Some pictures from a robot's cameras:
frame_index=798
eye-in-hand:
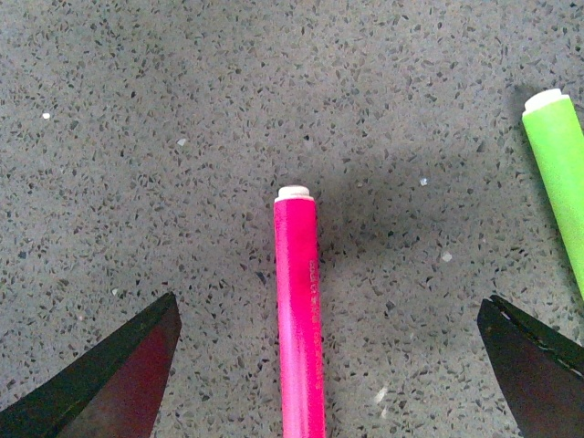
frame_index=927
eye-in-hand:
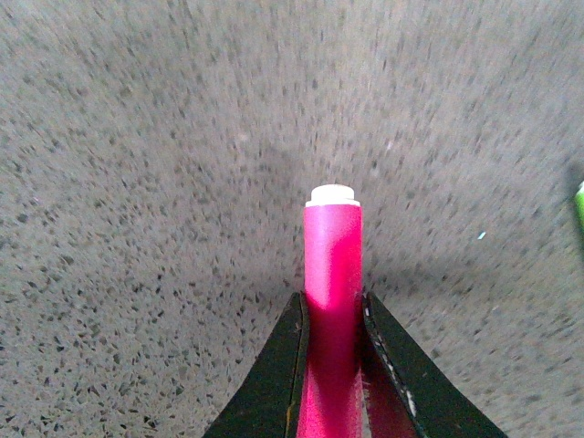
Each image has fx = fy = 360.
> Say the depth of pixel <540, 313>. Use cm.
13.4
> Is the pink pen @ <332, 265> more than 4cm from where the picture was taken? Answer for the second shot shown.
yes
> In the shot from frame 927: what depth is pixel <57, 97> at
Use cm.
14.5
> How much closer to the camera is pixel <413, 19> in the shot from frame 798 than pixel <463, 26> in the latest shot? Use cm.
2.2
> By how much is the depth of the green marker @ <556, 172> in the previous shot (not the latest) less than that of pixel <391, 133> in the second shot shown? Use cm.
2.7
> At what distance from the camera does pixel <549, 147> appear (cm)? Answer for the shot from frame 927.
15.2
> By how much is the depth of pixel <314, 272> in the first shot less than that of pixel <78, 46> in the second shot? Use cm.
2.2
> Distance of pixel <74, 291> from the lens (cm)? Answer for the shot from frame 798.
15.1
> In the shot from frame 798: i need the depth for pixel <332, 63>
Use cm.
14.6
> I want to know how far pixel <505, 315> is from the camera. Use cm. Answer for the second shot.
13.3
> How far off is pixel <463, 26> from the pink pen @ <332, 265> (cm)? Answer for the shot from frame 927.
14.4
